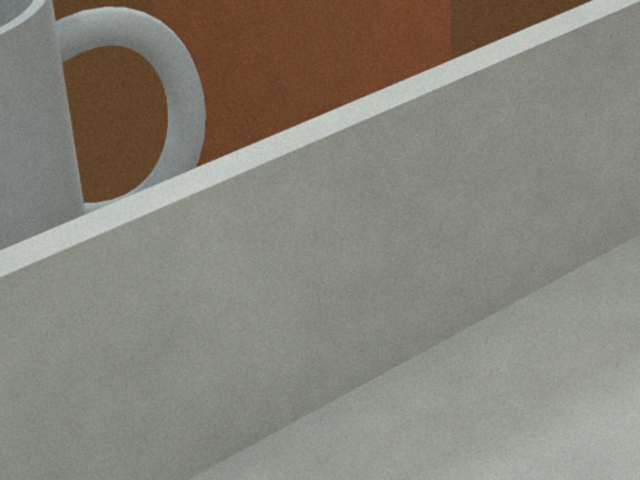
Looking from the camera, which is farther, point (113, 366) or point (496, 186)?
point (496, 186)

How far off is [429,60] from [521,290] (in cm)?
100.6

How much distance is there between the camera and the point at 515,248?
1.373 ft

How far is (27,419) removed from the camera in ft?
1.098

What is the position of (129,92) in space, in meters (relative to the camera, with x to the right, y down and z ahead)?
(-0.304, -0.236, 2.574)

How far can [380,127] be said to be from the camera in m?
0.369

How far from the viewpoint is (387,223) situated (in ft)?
1.257

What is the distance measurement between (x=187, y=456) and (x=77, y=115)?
7.173 ft

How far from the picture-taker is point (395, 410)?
390 millimetres

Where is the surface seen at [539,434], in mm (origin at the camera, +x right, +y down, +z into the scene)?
(52, 46, 379)

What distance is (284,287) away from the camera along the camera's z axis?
1.210 ft

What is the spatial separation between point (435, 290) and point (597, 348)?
4.4 centimetres

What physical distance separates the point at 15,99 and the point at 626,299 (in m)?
0.167

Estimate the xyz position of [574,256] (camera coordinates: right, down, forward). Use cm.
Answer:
(6.9, 0.4, 43.7)

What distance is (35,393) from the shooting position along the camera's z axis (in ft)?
1.094

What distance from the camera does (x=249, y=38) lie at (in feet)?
5.285

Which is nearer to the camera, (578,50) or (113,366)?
(113,366)

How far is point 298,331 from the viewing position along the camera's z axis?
0.378 metres

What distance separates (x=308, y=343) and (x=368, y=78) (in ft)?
3.374

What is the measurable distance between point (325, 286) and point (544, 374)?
0.063 metres
